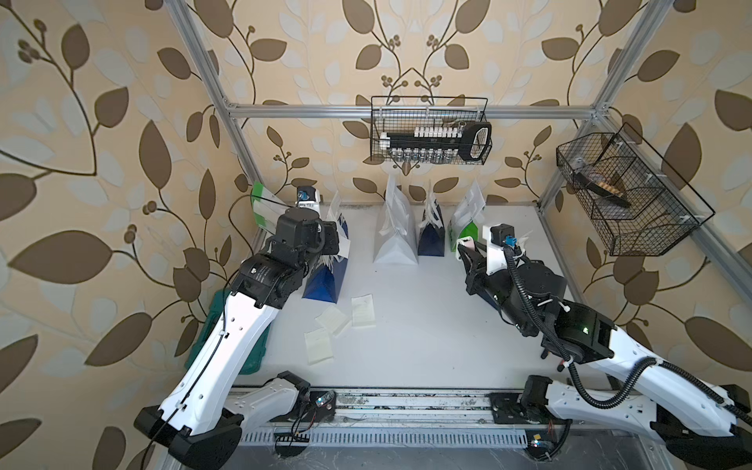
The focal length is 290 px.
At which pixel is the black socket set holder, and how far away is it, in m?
(470, 141), 0.851 m
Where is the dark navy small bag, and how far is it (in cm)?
(435, 213), 97.9 cm
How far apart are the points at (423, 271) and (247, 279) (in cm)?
67.6
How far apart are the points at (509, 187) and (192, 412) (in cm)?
119.5
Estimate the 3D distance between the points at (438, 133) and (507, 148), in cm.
36.9
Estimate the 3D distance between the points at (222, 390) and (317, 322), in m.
0.516
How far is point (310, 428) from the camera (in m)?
0.727
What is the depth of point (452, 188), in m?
1.209
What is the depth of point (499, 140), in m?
1.036
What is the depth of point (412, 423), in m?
0.737
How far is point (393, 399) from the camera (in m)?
0.775
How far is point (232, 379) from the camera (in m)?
0.412
